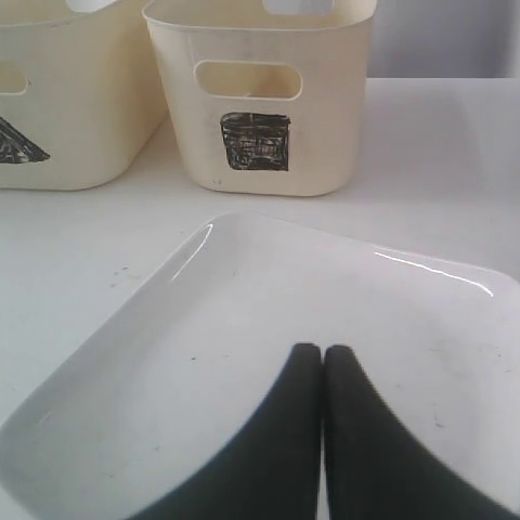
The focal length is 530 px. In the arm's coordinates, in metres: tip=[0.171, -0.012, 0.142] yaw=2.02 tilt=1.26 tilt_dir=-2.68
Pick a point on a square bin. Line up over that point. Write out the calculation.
Square bin: pixel (262, 108)
Spot straight below the gripper: below the picture
Error right in the picture ~ -0.045 m
Error up in the picture ~ 0.307 m
Picture right, in the arm's axes = (cos(yaw), sin(yaw)) = (cos(2.02), sin(2.02)) = (-0.434, 0.901)
Picture up, in the arm's axes = (-sin(yaw), cos(yaw)) = (-0.901, -0.434)
Move = error right * picture right + error up * picture up = -0.045 * (-0.434, 0.901) + 0.307 * (-0.901, -0.434) = (-0.257, -0.174) m
Target = tip + move = (0.171, -0.012) + (-0.257, -0.174) = (-0.086, -0.186) m
Distance to move = sqrt((-0.257)**2 + (-0.174)**2) = 0.310 m
Lined up before moving (within 0.02 m)? 0.310 >= 0.02, so no
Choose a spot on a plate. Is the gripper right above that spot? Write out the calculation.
Plate: pixel (299, 325)
Spot straight below the gripper: below the picture
Error right in the picture ~ -0.016 m
Error up in the picture ~ 0.162 m
Picture right, in the arm's axes = (cos(yaw), sin(yaw)) = (cos(2.02), sin(2.02)) = (-0.434, 0.901)
Picture up, in the arm's axes = (-sin(yaw), cos(yaw)) = (-0.901, -0.434)
Move = error right * picture right + error up * picture up = -0.016 * (-0.434, 0.901) + 0.162 * (-0.901, -0.434) = (-0.139, -0.085) m
Target = tip + move = (0.171, -0.012) + (-0.139, -0.085) = (0.032, -0.097) m
Distance to move = sqrt((-0.139)**2 + (-0.085)**2) = 0.163 m
Lined up (within 0.02 m)? 0.163 >= 0.02, so no
